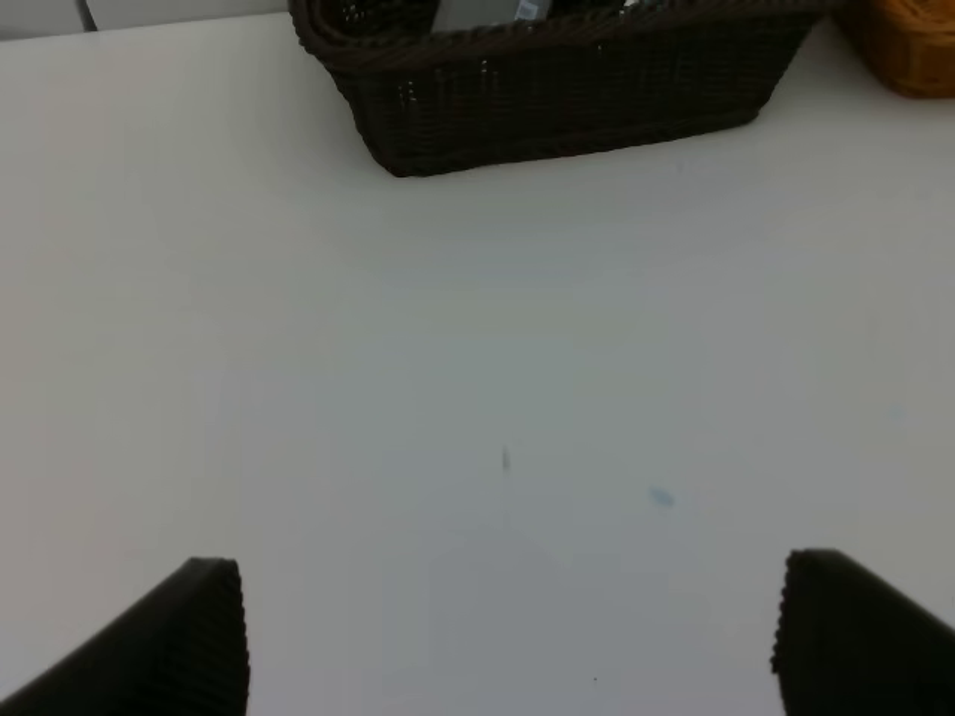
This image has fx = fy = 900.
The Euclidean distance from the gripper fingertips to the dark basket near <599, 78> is 0.436m.
